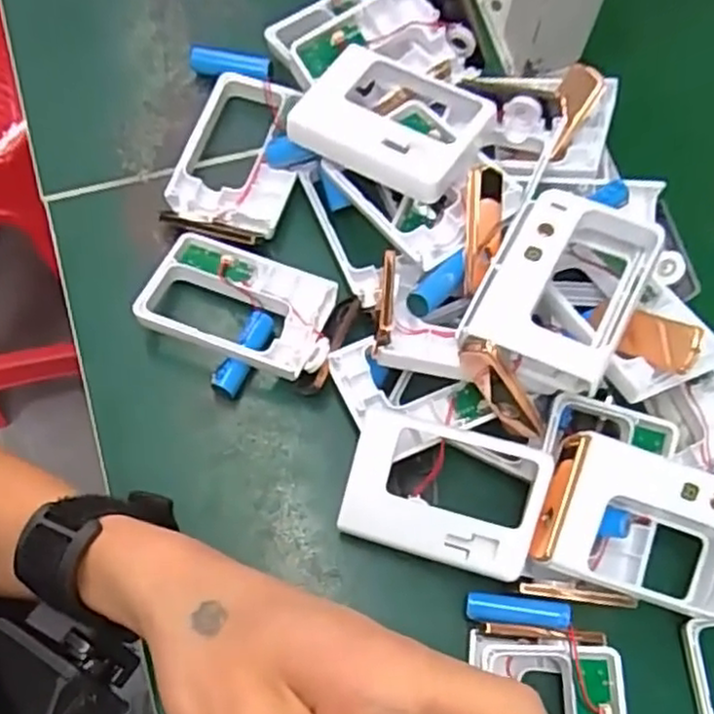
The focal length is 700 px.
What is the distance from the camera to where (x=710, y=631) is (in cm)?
34.3

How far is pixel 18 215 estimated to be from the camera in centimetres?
85.3

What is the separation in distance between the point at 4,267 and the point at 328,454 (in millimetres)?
1070

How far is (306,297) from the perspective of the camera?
41.1 centimetres

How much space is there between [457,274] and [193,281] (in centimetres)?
14.8

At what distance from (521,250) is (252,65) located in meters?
0.22

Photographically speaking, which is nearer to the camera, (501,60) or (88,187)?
(88,187)

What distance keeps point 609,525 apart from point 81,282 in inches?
12.81

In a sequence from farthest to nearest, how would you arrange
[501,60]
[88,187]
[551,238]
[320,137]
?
[501,60] > [88,187] > [320,137] > [551,238]

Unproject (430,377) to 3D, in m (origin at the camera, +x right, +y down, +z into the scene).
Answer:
(0.037, 0.014, 0.366)

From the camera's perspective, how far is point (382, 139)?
15.74 inches

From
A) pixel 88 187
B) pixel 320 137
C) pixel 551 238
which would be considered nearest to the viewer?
pixel 551 238

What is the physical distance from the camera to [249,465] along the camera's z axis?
0.38m

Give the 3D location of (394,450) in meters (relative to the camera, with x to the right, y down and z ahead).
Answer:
(0.019, 0.049, 0.350)

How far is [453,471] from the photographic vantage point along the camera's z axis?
37.6 centimetres

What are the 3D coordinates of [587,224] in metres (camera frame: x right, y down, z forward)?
(0.114, -0.059, 0.379)

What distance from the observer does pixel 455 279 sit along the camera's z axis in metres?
0.39

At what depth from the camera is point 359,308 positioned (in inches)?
16.14

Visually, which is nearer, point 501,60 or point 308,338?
point 308,338

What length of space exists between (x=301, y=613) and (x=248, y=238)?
0.910ft

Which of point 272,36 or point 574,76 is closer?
point 574,76

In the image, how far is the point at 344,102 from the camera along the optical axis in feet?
1.37

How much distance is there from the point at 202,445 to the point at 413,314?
0.13 m
